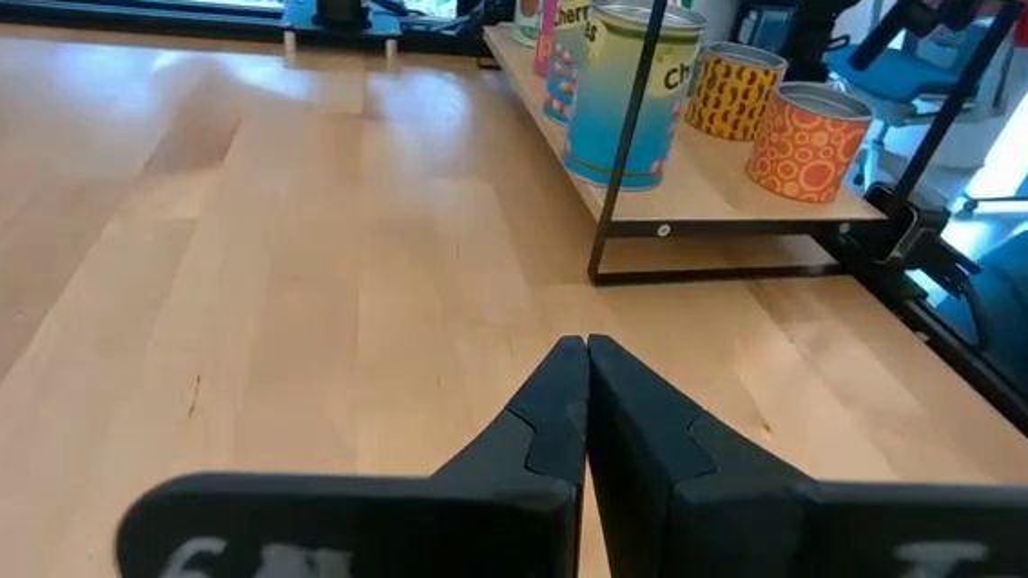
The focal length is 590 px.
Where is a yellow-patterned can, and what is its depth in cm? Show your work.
Pixel: (740, 77)
Edge pixels: (718, 137), (748, 47)
Size in the image = sqrt((748 - 718)^2 + (137 - 47)^2) = 95 px
Real size: about 7.0 cm
Depth = focal length * real size / size in the image = 590 * 7.0 / 95 = 43.5 cm
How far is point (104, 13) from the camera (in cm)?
59.5
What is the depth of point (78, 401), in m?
0.234
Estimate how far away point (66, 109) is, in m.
0.441
